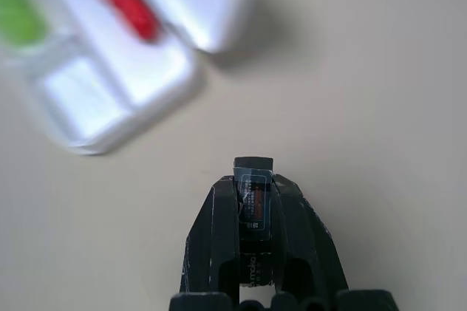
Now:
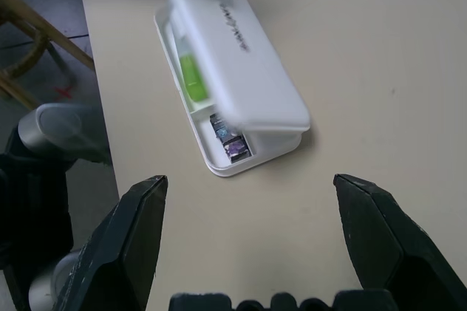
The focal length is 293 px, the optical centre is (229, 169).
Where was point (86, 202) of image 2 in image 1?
out of view
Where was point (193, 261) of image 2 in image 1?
[79, 291]
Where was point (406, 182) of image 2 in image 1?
[347, 106]
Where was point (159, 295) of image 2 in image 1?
out of view
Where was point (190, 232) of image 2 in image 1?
[63, 250]
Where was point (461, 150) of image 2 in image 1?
[404, 50]
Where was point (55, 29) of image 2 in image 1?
out of view
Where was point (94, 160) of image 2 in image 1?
out of view
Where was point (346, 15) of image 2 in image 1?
out of view
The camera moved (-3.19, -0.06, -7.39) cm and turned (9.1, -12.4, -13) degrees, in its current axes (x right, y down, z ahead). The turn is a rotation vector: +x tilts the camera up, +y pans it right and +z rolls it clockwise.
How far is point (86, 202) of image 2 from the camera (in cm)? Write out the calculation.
Match in image 1: out of view, so can't triangulate
Depth ≈ 107.9 cm
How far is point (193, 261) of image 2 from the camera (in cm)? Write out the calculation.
Match in image 1: (79, 291)
Lens distortion: small
Corrected for the turn = (79, 291) rotated by (-9.1, 12.4, 13) degrees = (117, 305)
Parallax in x = 117 − 193 = -76 px
Pixels from centre = 117 − 229 = -112 px
Depth = (focal length × move right − pixels from centre × move ahead) ÷ parallax = (293 × (-3.19) − (-112) × (-7.39)) ÷ (-76) = (-934.67 − 827.68) ÷ (-76) = -1762.35 ÷ (-76) = 23.2 cm
